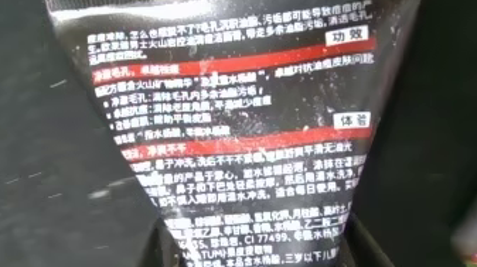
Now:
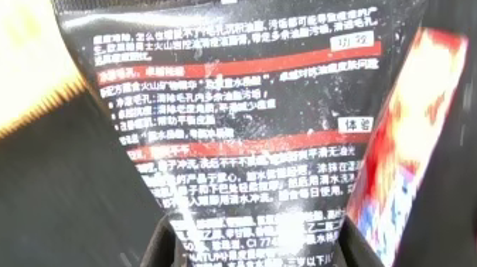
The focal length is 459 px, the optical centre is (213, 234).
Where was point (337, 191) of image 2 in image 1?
moved
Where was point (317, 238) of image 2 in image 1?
moved
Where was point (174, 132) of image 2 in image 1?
moved
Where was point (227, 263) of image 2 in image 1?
moved
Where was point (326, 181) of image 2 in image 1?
moved
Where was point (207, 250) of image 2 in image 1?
moved
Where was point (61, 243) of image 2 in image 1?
out of view
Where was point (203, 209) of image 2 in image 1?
moved
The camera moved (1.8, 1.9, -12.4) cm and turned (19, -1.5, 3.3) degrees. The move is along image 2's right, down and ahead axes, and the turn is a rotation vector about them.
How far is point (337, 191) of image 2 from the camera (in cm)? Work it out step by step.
In image 1: it moved, so can't triangulate
Depth ≈ 9.1 cm
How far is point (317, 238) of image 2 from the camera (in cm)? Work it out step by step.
In image 1: it moved, so can't triangulate
Depth ≈ 9.4 cm
